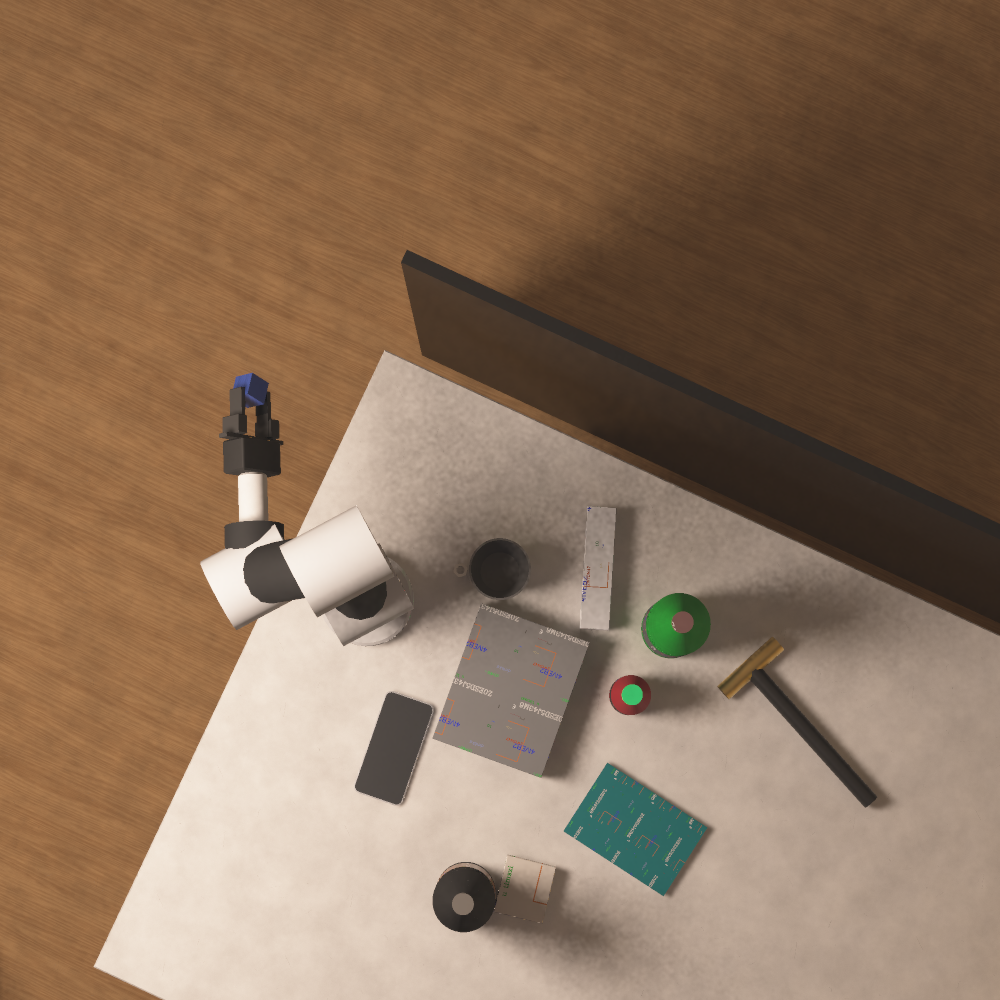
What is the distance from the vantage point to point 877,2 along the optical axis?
5490 millimetres

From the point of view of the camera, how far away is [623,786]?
4526 millimetres

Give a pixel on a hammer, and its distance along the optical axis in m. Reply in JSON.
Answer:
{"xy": [793, 716], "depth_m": 4.519}

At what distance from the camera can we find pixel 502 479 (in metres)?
4.570

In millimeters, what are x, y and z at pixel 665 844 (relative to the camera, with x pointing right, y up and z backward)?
(244, -508, -4520)

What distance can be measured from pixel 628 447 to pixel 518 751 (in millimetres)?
1018

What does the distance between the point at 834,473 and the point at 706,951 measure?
2.402 ft

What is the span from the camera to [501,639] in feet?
14.758

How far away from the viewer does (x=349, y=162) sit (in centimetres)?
547.1

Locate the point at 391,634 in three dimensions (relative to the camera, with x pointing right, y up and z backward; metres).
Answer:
(-0.160, -0.198, -4.519)

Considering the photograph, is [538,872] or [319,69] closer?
[538,872]

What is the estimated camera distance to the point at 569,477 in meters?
4.570

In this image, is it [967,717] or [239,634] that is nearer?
[967,717]

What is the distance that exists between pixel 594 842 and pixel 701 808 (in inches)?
6.57

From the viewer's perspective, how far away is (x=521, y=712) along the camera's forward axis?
449.1 cm

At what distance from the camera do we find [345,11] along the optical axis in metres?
5.490

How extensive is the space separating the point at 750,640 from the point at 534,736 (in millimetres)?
356
